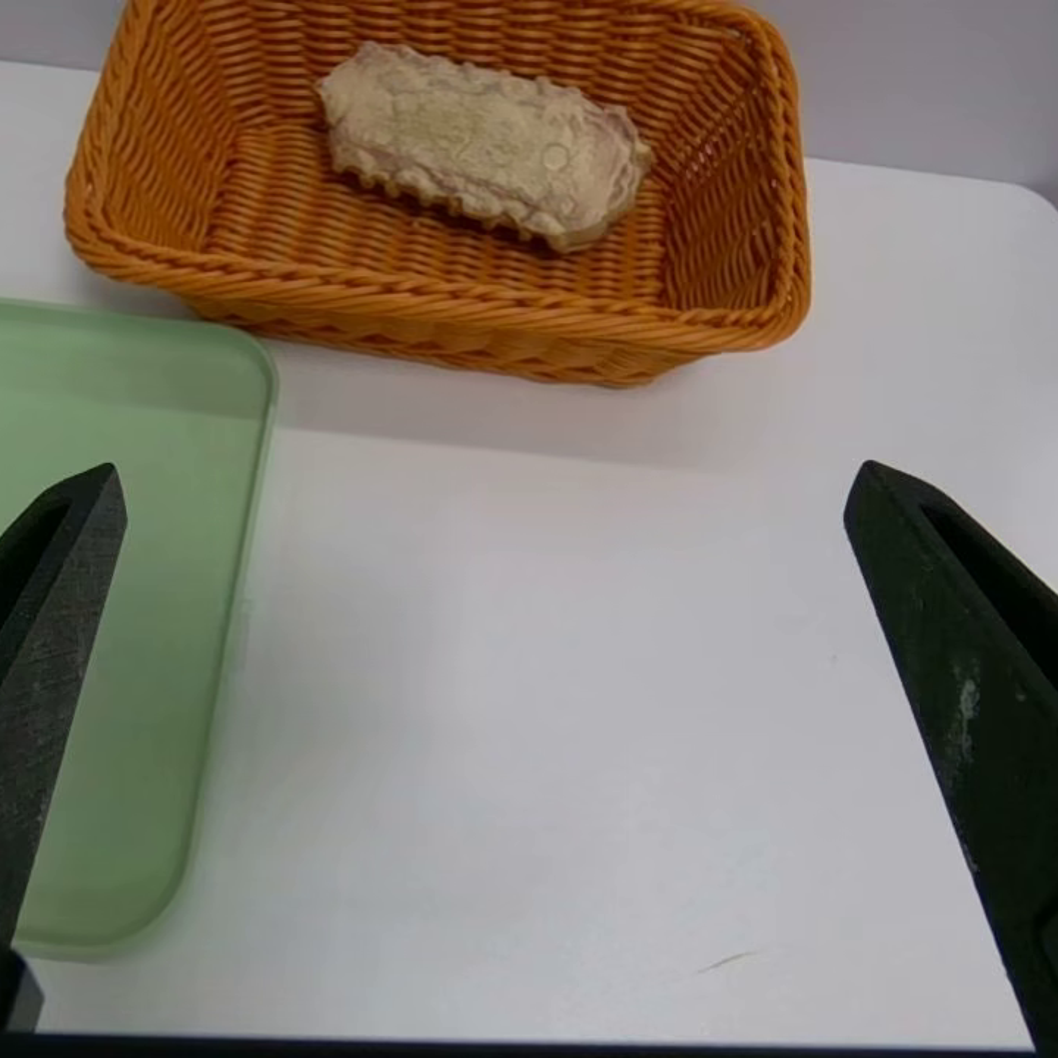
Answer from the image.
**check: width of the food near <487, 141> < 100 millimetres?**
yes

